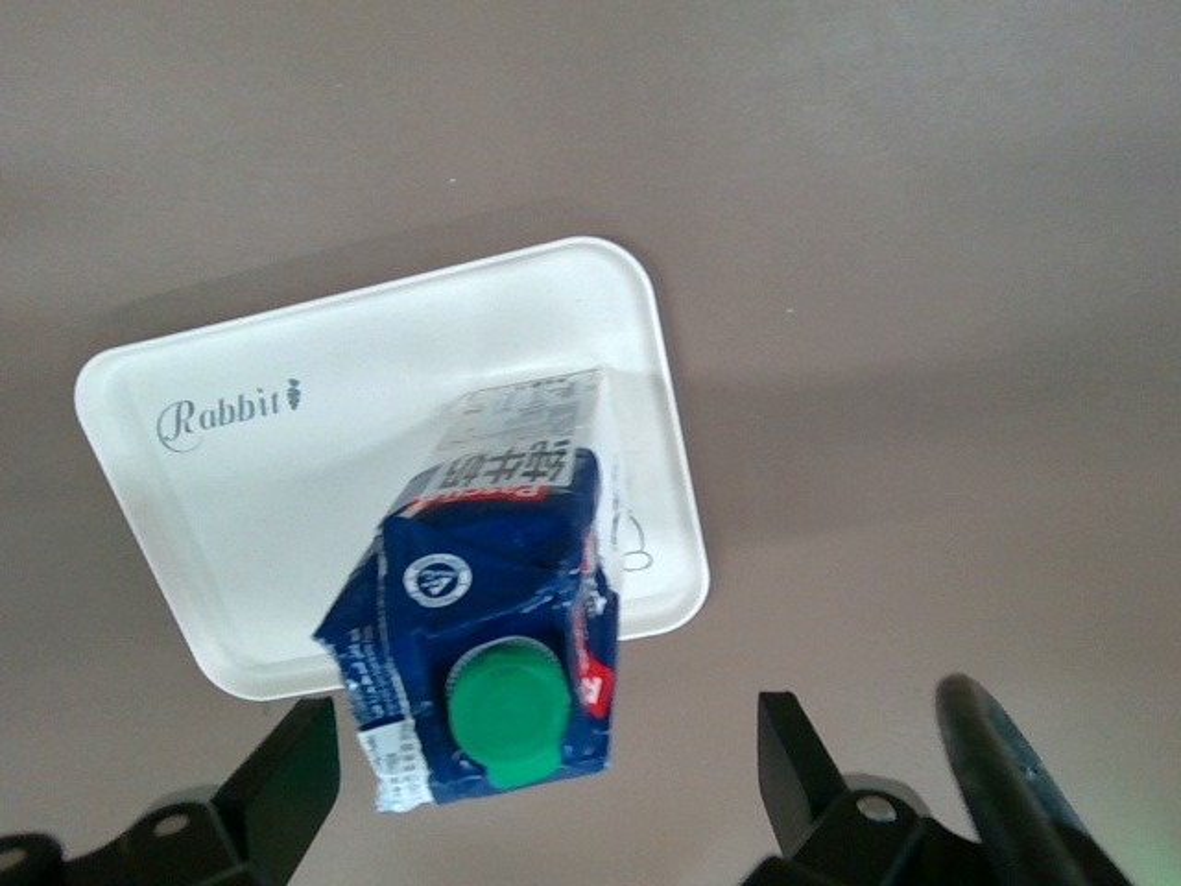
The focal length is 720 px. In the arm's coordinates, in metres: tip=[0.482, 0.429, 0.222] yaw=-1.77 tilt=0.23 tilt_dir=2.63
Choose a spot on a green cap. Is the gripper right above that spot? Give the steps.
Green cap: pixel (506, 696)
Where the gripper would land: (561, 626)
Gap right in the picture: about -0.013 m
Gap up in the picture: about -0.012 m
Picture right, in the arm's axes = (cos(yaw), sin(yaw)) = (cos(-1.77), sin(-1.77)) = (-0.198, -0.980)
Picture up, in the arm's axes = (-sin(yaw), cos(yaw)) = (0.980, -0.198)
Move = gap right * picture right + gap up * picture up = -0.013 * (-0.198, -0.980) + (-0.012) * (0.980, -0.198) = (-0.009, 0.015) m
Goal = tip + move = (0.482, 0.429) + (-0.009, 0.015) = (0.473, 0.444) m
Distance to move = sqrt((-0.009)^2 + 0.015^2) = 0.017 m
Lined up (within 0.02 m)? 0.017 < 0.02, so yes
